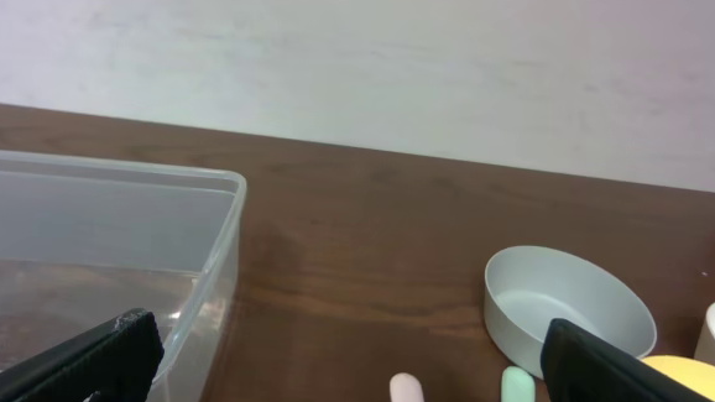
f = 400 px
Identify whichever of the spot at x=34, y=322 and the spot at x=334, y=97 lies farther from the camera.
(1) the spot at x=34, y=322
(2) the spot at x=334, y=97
2
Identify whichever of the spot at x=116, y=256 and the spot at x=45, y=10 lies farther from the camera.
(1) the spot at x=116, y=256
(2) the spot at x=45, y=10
2
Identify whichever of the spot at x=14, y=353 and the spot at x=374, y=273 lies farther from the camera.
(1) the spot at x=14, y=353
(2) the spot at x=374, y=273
2
